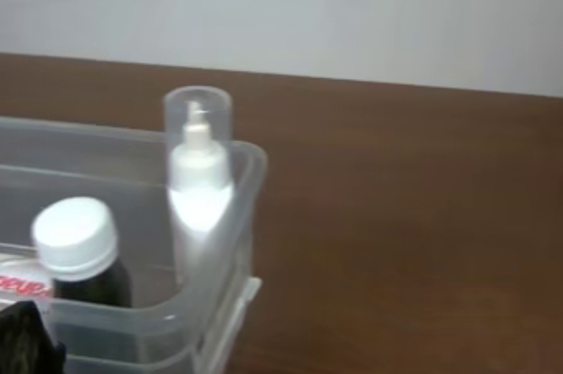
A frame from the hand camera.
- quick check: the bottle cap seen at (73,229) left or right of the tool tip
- Left
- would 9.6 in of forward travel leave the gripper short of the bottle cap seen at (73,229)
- No
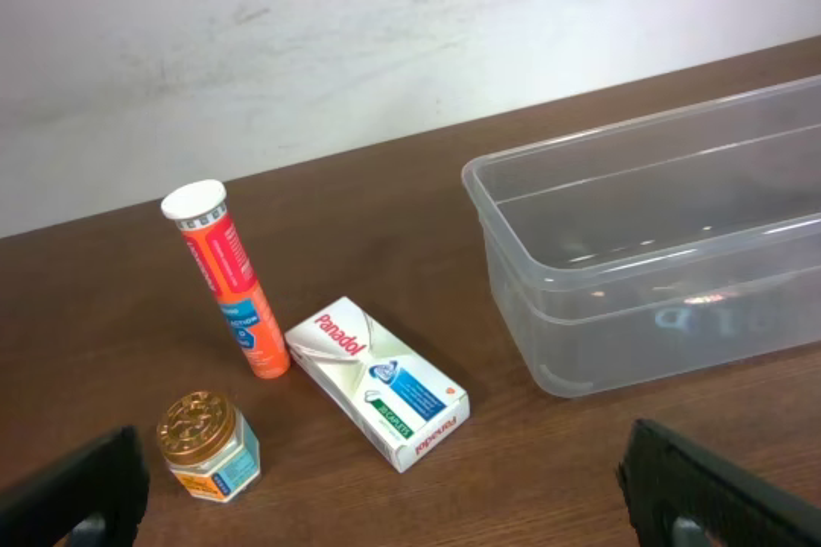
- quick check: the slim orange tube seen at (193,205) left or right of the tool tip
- Left
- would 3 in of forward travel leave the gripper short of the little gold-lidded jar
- Yes
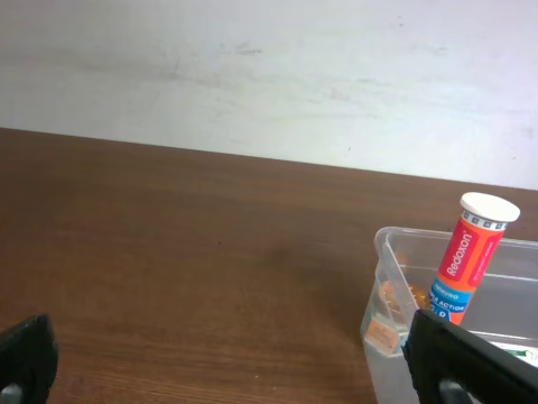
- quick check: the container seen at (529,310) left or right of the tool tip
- Right
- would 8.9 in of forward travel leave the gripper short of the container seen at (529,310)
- No
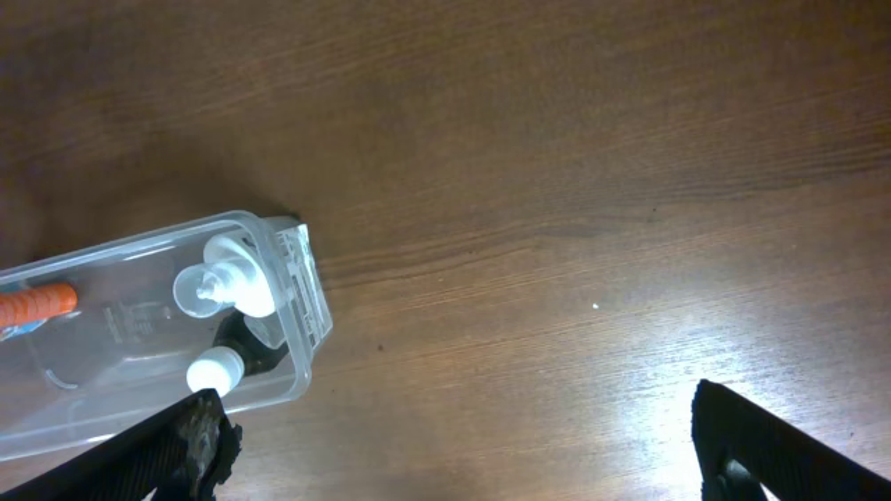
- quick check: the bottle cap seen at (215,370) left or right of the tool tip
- Left
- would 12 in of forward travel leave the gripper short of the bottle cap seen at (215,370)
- No
